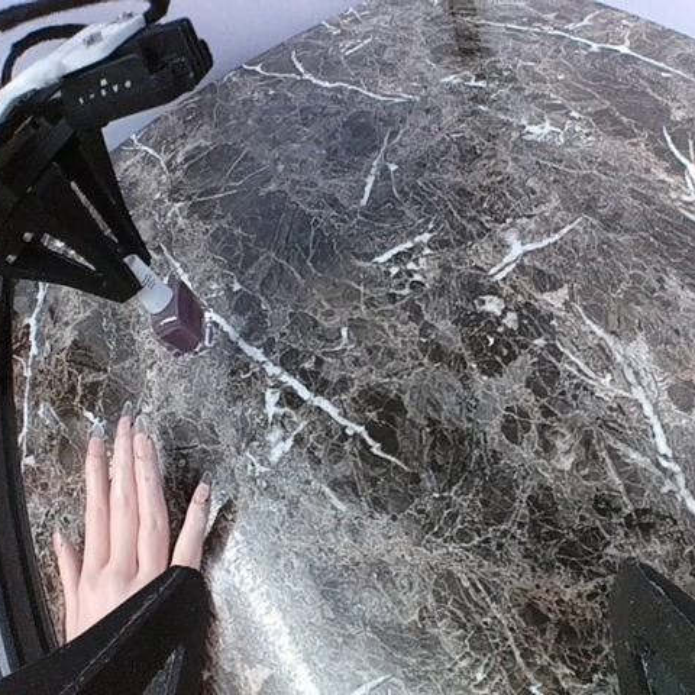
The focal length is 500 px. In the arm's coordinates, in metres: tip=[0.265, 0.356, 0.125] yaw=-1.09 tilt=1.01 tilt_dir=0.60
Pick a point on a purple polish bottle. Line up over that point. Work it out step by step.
Purple polish bottle: at (177, 314)
Where the gripper would land: (462, 612)
Offset right in the image ≈ -0.132 m
Offset up in the image ≈ 0.134 m
Image right, in the arm's axes = (cos(yaw), sin(yaw)) = (cos(-1.09), sin(-1.09)) = (0.462, -0.887)
Image up, in the arm's axes = (-sin(yaw), cos(yaw)) = (0.887, 0.462)
Move = offset right × image right + offset up × image up = -0.132 × (0.462, -0.887) + 0.134 × (0.887, 0.462) = (0.058, 0.179) m
New position = tip + move = (0.265, 0.356) + (0.058, 0.179) = (0.323, 0.535) m
Length of the move = √(0.058² + 0.179²) = 0.188 m
Lined up to begin with (within 0.02 m)? 0.188 ≥ 0.02, so no
